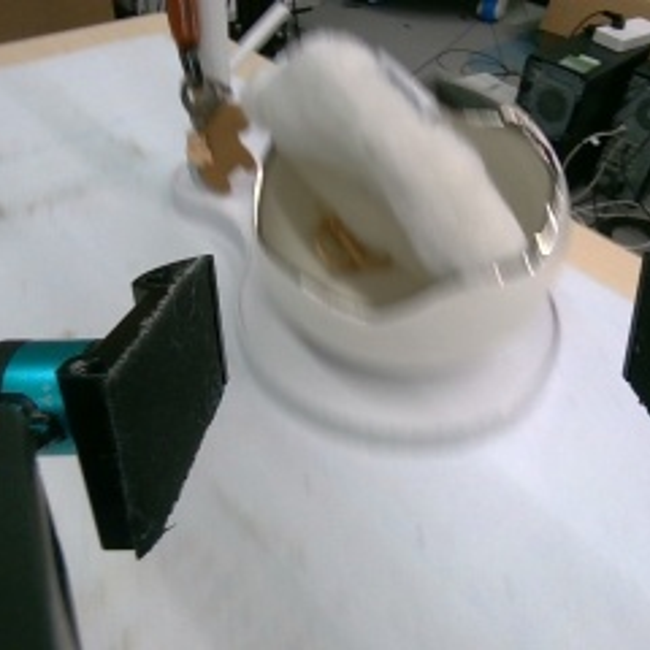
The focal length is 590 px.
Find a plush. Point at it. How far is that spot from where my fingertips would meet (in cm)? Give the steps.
Where the fingertips would meet: pixel (424, 369), depth ≈ 11.2 cm
Plush: pixel (348, 115), depth ≈ 17.7 cm
Ahead = object depth - fingertip depth = 17.7 - 11.2 = 6.5 cm
Right of the fingertips ≈ -1.8 cm
Down from the fingertips ≈ -7.2 cm
Straight-line distance = √(ahead² + right² + down²) = √(6.5² + (-1.8)² + (-7.2)²) = 9.9 cm
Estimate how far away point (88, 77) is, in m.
0.474
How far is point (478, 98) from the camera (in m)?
0.245
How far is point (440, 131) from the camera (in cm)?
17.5
